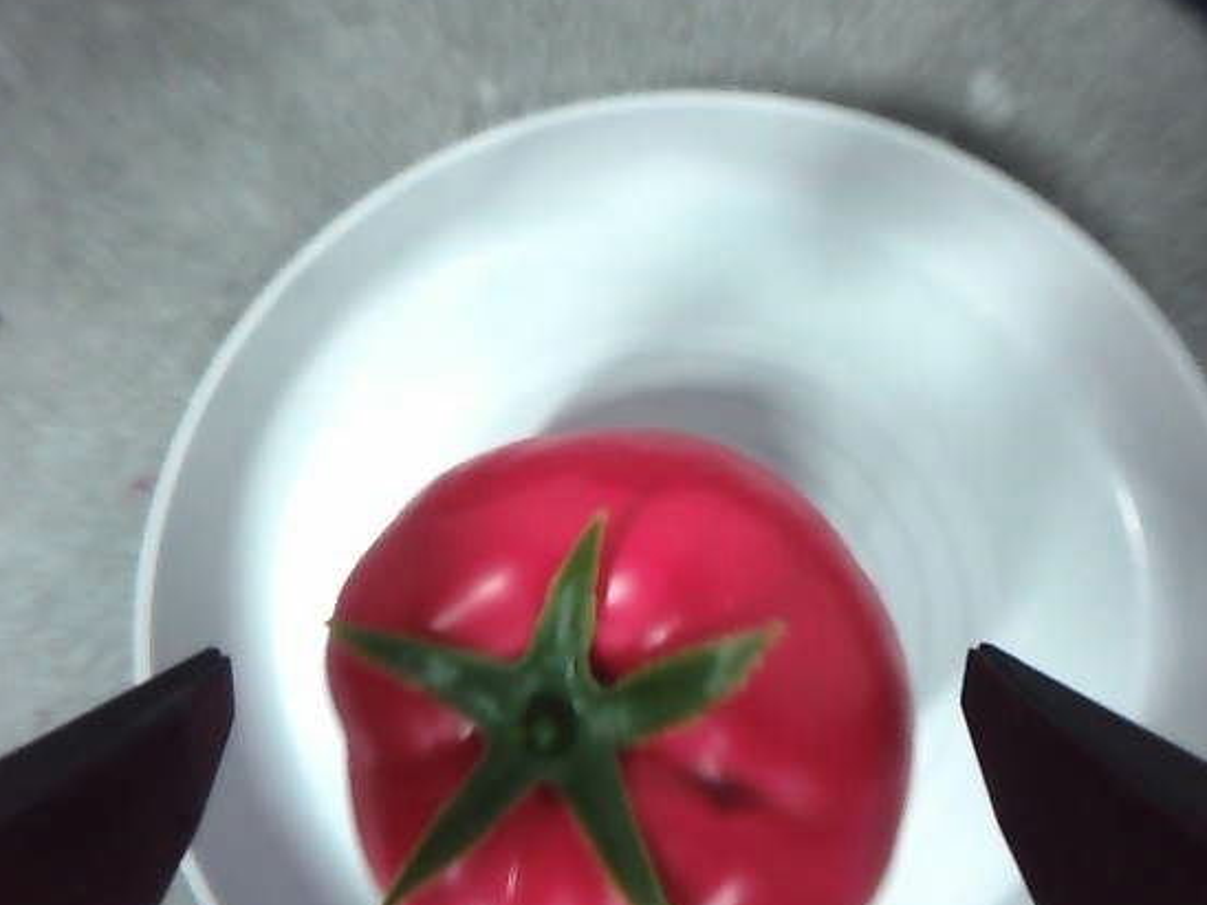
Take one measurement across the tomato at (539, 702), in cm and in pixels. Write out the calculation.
True span ≈ 7.1 cm
Edges: (335, 702), (908, 702)
Span in pixels = 908 - 335 = 573 px
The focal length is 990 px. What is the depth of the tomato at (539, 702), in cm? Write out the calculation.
Distance from the camera = focal length · true span / span in pixels = 990 · 7.1 / 573 = 12.3 cm
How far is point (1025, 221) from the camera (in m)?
0.16
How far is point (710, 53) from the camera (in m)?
0.18
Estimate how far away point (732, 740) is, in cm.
11.1
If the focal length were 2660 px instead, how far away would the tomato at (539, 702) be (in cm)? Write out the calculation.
Distance from the camera = focal length · true span / span in pixels = 2660 · 7.1 / 573 = 33.0 cm
